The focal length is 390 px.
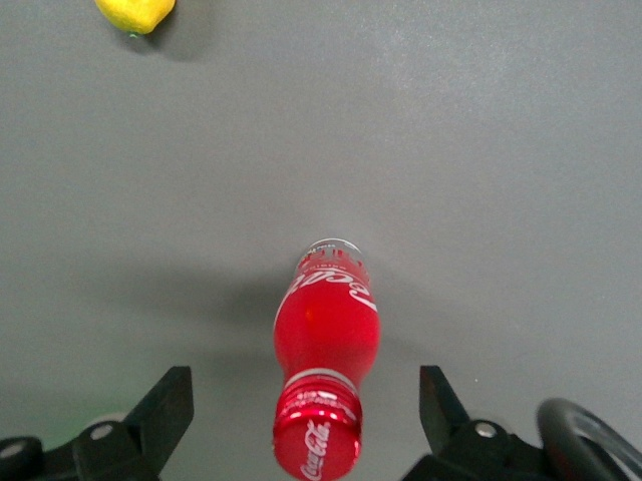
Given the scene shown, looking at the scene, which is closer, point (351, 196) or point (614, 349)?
point (351, 196)

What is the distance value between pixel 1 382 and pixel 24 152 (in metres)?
0.191

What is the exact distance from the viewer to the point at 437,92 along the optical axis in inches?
10.41

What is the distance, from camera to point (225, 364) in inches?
12.11

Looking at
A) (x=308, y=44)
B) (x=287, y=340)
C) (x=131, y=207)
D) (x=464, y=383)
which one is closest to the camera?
(x=287, y=340)

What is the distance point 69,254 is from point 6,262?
2.00 inches

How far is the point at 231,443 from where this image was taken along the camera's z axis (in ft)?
1.058

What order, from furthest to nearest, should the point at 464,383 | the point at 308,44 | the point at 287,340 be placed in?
the point at 464,383 > the point at 308,44 > the point at 287,340

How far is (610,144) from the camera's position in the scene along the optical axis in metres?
0.269

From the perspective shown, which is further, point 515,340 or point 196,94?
point 515,340

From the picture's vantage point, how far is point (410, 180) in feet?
0.908

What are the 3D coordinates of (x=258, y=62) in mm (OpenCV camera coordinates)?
(-46, -122, 262)

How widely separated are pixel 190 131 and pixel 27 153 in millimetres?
121

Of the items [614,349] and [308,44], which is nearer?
[308,44]

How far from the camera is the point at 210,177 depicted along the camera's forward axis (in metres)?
0.279

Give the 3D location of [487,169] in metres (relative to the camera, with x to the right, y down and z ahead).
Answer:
(0.115, -0.051, 0.274)

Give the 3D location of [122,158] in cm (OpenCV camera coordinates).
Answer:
(-14.6, -5.9, 27.7)

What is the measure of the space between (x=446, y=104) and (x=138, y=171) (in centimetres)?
22.4

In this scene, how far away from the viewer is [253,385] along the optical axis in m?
0.311

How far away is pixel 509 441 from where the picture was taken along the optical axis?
0.297 feet

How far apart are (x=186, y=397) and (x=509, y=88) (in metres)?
0.269

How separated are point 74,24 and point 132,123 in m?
0.073

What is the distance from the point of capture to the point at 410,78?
26.3 cm
